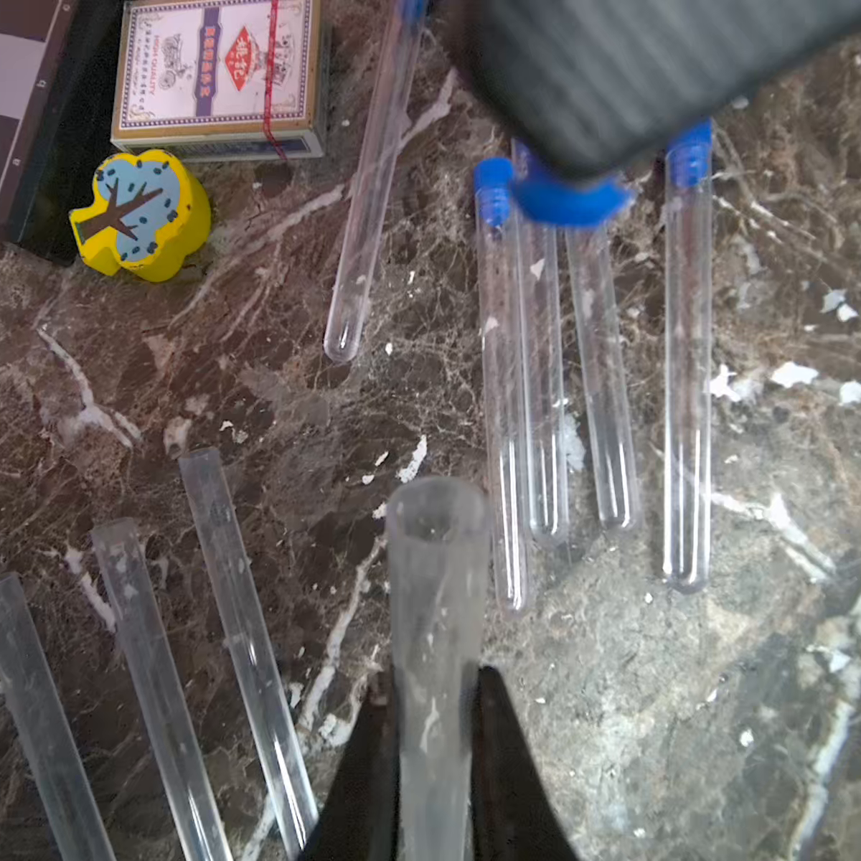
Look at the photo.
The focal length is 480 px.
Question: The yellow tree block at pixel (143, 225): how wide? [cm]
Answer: About 4.9 centimeters, judging by the image.

